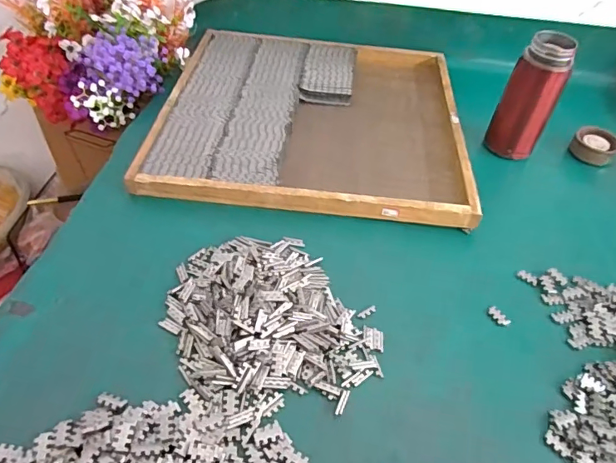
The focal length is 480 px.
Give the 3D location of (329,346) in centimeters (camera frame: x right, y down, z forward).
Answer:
(1.9, 10.2, 42.5)

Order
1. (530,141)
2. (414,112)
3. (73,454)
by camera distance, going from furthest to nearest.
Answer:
(414,112) → (530,141) → (73,454)

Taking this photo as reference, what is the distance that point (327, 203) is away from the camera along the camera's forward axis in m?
0.537

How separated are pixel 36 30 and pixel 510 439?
83.8 centimetres

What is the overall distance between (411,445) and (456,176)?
0.336 metres

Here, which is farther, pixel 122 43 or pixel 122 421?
pixel 122 43

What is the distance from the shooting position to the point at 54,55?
72.1 centimetres

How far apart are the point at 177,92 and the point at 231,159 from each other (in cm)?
17.8

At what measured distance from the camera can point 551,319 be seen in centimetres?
47.2

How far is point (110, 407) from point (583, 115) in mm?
742

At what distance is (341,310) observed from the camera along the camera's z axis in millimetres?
453

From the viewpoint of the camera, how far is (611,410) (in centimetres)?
40.0

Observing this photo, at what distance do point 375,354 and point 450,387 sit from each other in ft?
0.230

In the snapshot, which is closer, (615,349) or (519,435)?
(519,435)

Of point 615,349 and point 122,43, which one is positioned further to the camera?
point 122,43

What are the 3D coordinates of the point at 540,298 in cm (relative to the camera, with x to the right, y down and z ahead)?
(23.7, 6.8, 48.7)

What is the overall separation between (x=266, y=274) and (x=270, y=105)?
0.286m

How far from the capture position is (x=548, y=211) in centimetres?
60.5

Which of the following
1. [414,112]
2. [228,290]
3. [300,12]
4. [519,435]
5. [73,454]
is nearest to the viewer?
[73,454]

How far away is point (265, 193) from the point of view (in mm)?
532

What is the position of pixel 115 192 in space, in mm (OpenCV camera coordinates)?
(-222, -44, 550)

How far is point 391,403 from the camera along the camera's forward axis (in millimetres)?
401

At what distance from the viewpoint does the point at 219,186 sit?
0.539 m
